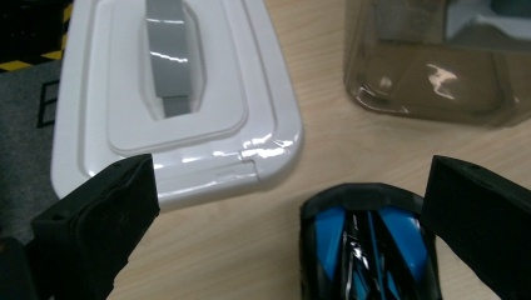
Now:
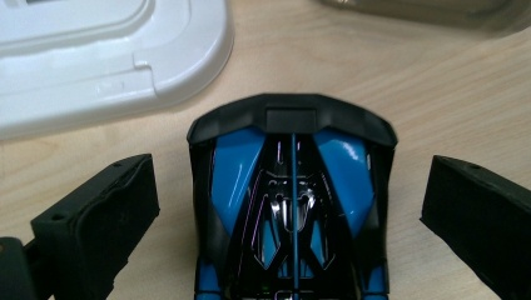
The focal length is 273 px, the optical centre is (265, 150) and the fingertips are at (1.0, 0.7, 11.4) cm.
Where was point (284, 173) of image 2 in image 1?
[360, 237]
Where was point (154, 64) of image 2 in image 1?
[256, 158]
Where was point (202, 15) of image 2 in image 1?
[285, 122]
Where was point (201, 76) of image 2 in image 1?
[289, 165]
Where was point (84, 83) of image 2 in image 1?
[206, 171]
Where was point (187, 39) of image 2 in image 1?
[277, 139]
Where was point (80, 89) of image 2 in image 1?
[203, 176]
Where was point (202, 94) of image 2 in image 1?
[286, 177]
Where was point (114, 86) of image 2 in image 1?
[228, 174]
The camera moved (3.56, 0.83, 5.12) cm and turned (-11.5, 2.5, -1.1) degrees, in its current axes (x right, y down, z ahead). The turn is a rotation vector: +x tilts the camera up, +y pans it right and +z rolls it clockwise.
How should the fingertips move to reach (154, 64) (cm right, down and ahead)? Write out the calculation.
In image 1: (256, 158)
Lens distortion: small
With the camera's turn undone = (256, 158) rotated by (11.5, -2.5, 1.1) degrees = (244, 102)
Disparity in x = 244 - 154 = 90 px
Pixels from centre = 244 - 265 = -21 px
Depth = (focal length * move right - pixels from centre * move ahead) / disparity = (273 * 3.56 - (-21) * 5.12) / 90 = (971.88 - (-107.52)) / 90 = 1079.4 / 90 = 12.0 cm
Right of the camera = (x - centre x) * depth / focal length = (154 - 265) * 12.0 / 273 = -4.9 cm
Down from the camera = (y - centre y) * depth / focal length = (64 - 150) * 12.0 / 273 = -3.8 cm
From the fingertips = (right, down, depth) - fingertips = (-4.9, -3.8, 12.0) - (1.0, 0.7, 11.4) = (-5.9, -4.5, 0.6) cm
Between the fingers? no
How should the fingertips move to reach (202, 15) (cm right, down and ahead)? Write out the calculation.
In image 1: (285, 122)
Lens distortion: small
With the camera's turn undone = (285, 122) rotated by (11.5, -2.5, 1.1) degrees = (275, 65)
Disparity in x = 275 - 202 = 73 px
Pixels from centre = 275 - 265 = 10 px
Depth = (focal length * move right - pixels from centre * move ahead) / disparity = (273 * 3.56 - 10 * 5.12) / 73 = (971.88 - 51.2) / 73 = 920.68 / 73 = 12.6 cm
Right of the camera = (x - centre x) * depth / focal length = (202 - 265) * 12.6 / 273 = -2.9 cm
Down from the camera = (y - centre y) * depth / focal length = (15 - 150) * 12.6 / 273 = -6.2 cm
From the fingertips = (right, down, depth) - fingertips = (-2.9, -6.2, 12.6) - (1.0, 0.7, 11.4) = (-3.9, -6.9, 1.2) cm
Between the fingers? no
